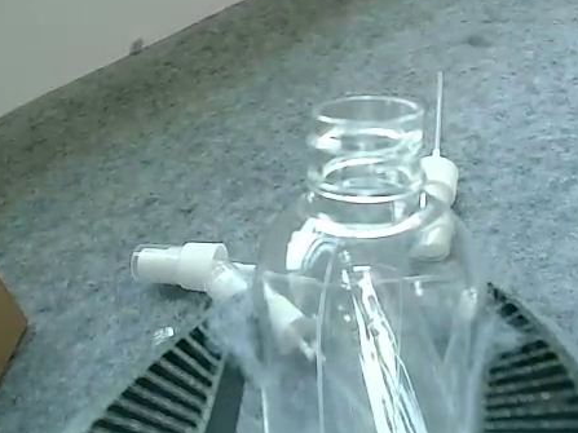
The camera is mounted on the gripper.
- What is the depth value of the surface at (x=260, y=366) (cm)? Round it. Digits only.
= 12
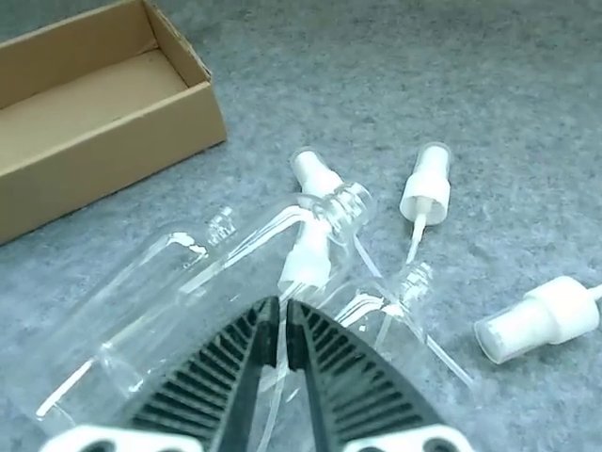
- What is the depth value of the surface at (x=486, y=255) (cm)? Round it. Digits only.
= 20
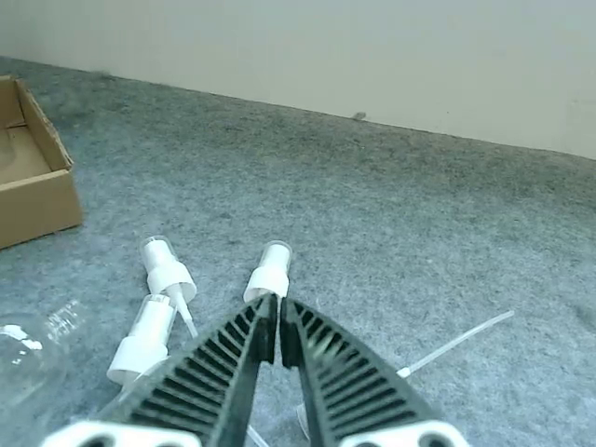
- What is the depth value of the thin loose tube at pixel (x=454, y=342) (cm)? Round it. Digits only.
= 24
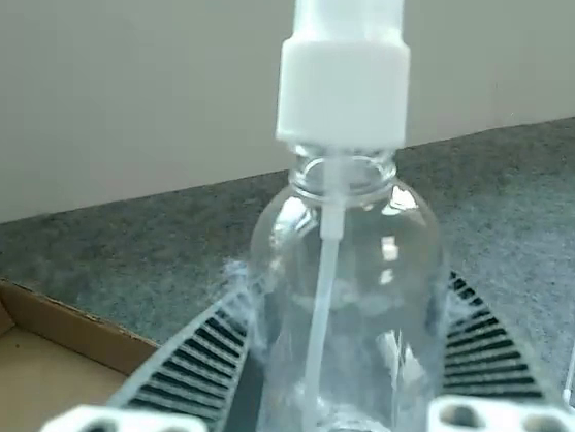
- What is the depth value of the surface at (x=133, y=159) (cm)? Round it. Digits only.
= 40
